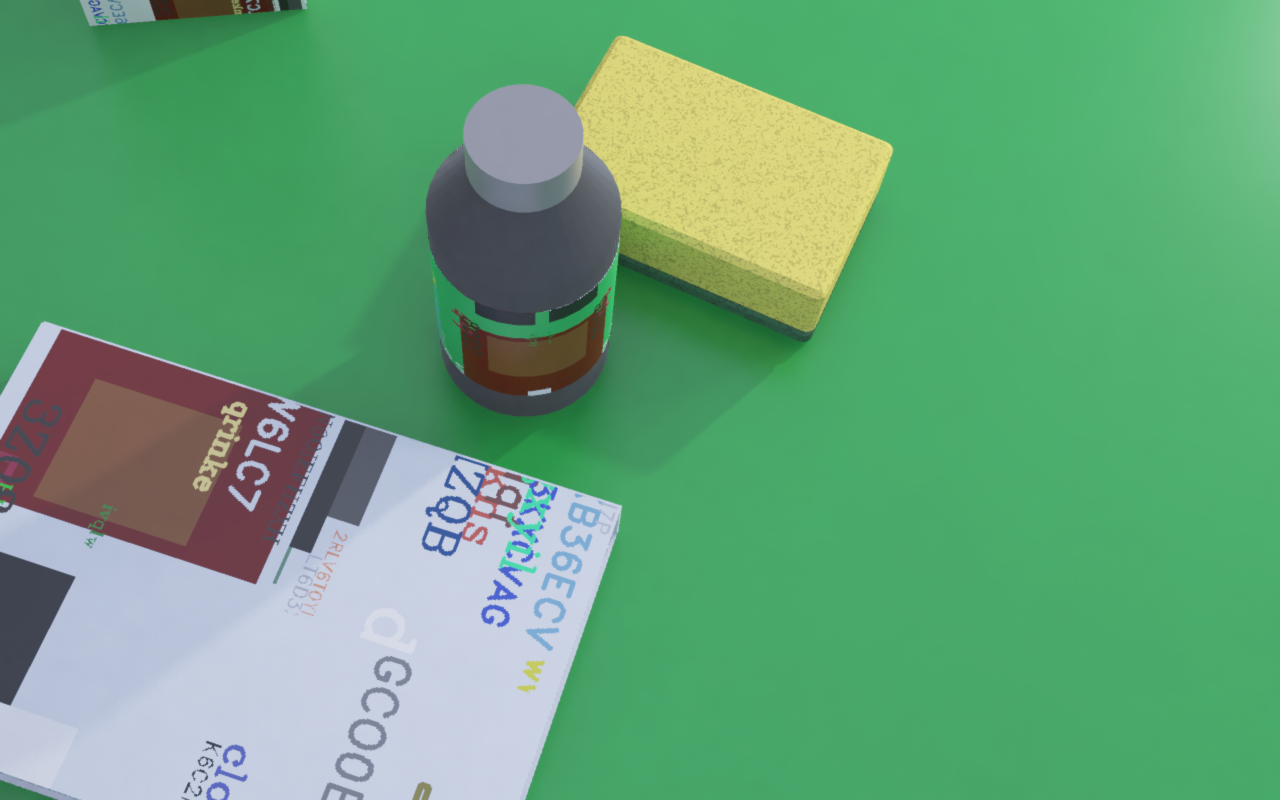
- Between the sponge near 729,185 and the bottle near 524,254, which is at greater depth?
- the sponge
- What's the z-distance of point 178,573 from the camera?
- approximately 0.428 meters
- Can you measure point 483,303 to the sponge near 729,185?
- approximately 0.103 meters
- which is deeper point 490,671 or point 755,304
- point 755,304
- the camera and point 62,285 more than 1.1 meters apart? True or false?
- false
